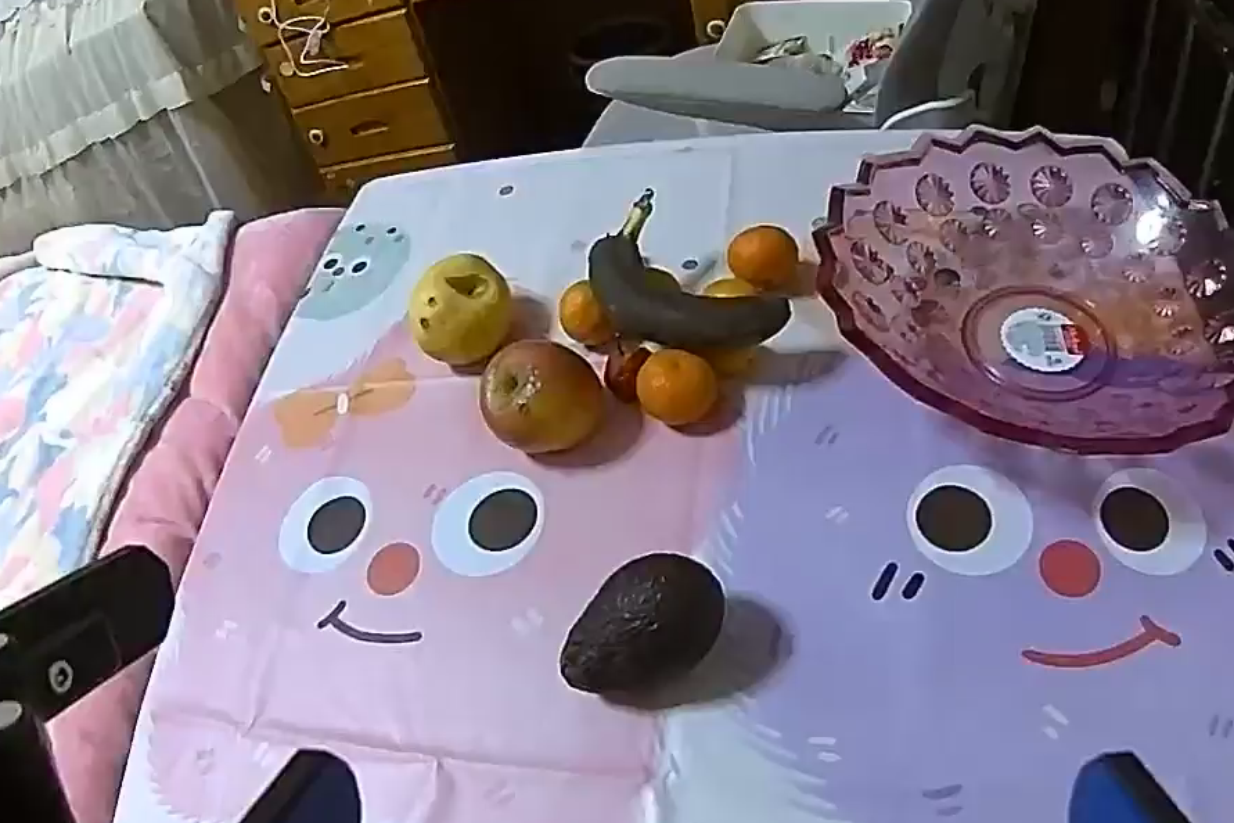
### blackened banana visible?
yes

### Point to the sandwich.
not in view

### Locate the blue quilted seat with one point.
not visible

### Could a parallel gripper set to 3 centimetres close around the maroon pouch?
not in the image

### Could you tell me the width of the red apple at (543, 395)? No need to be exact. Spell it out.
seven centimetres

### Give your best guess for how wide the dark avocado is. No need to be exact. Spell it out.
six centimetres

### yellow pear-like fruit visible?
yes

